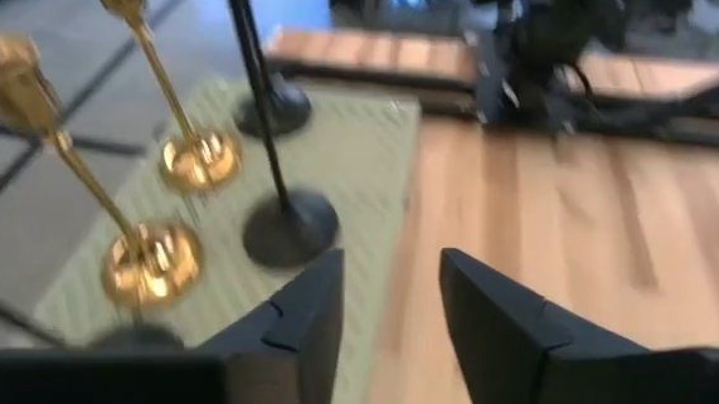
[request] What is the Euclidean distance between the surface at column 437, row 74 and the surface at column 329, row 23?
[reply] 170.5 centimetres
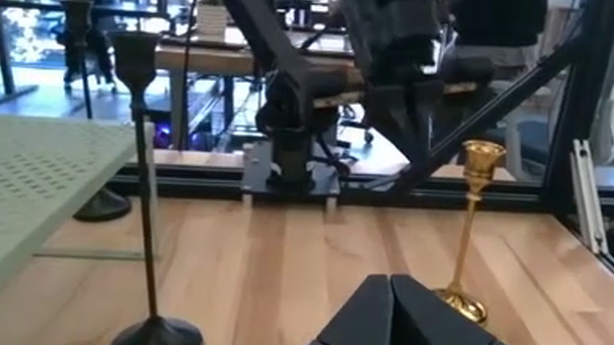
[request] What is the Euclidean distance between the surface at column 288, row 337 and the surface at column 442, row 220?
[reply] 32.8 centimetres
